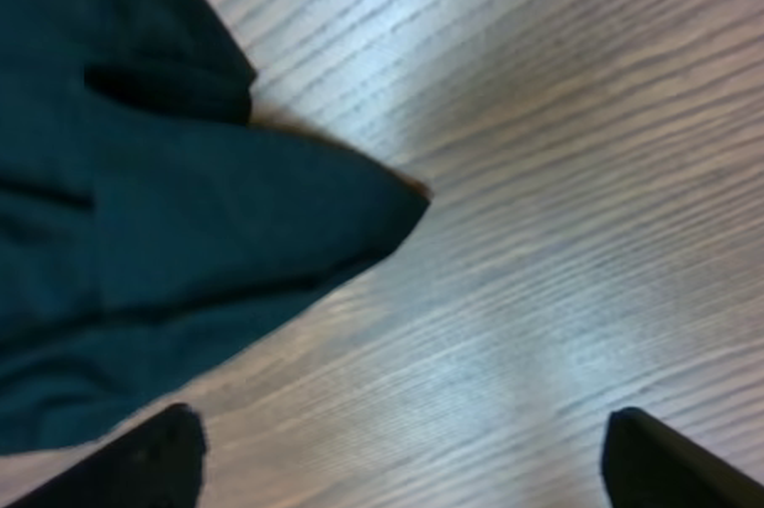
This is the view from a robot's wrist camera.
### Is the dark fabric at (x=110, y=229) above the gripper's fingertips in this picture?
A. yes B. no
A. yes

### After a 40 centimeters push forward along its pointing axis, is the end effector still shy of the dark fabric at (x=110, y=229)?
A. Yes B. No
B. No

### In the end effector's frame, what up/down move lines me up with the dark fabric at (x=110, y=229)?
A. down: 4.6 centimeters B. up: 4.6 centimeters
A. down: 4.6 centimeters

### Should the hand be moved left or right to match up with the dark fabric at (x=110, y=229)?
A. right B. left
B. left

